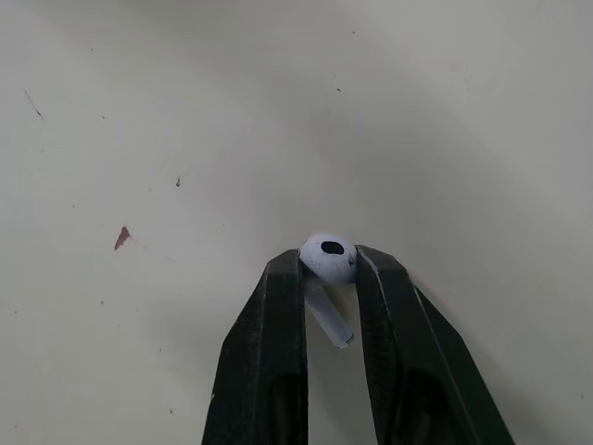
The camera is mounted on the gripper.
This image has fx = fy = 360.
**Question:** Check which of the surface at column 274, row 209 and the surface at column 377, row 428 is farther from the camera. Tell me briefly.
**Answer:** I'd go with the surface at column 274, row 209.

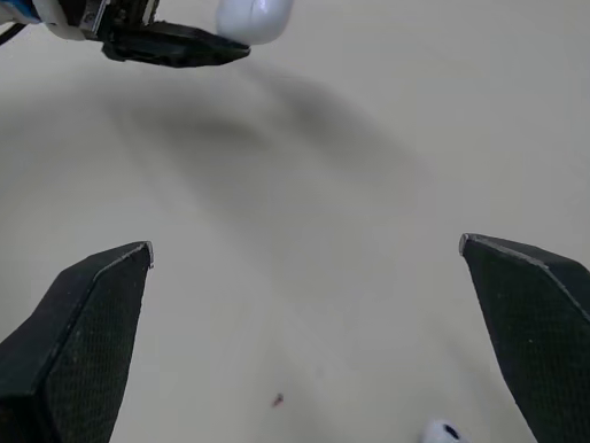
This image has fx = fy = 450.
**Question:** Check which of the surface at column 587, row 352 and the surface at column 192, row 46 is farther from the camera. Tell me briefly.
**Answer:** I'd go with the surface at column 192, row 46.

